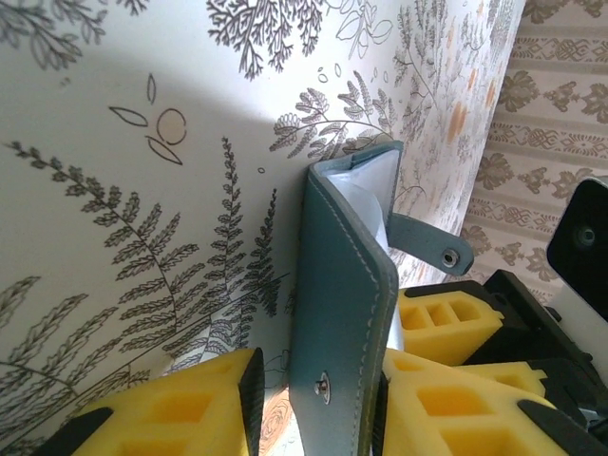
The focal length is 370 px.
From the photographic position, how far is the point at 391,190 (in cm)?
16.8

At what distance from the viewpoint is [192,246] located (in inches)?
3.53

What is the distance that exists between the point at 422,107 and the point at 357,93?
0.10 m

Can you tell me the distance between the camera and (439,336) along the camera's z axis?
0.14 m

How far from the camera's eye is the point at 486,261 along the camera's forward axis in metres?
0.72

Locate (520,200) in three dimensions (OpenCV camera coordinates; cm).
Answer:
(38.8, -5.1, 67.0)

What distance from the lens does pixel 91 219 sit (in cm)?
6.5

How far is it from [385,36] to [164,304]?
0.13 metres

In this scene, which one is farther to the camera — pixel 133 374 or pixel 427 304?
pixel 427 304

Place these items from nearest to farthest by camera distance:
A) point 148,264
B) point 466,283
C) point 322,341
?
point 148,264 < point 322,341 < point 466,283

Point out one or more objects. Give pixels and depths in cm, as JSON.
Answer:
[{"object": "card holder", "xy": [347, 314], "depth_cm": 8.7}]

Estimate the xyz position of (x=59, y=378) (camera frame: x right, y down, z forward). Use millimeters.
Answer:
(-46, 28, 68)

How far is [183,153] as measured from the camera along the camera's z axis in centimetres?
7.9

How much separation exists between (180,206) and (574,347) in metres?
0.16

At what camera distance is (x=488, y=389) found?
0.07 m

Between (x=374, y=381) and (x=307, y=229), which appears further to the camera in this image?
(x=307, y=229)

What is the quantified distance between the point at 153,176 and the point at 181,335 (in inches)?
1.72

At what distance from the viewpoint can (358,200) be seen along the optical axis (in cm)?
13.6
